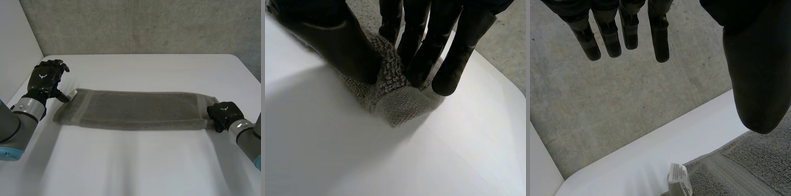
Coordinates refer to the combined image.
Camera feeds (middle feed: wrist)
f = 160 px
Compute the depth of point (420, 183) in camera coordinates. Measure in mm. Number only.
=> 201
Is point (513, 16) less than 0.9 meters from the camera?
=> Yes
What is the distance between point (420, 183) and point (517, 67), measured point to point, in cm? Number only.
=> 57.2
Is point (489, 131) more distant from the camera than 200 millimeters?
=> Yes
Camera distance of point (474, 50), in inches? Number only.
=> 22.6
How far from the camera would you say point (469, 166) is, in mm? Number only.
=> 254
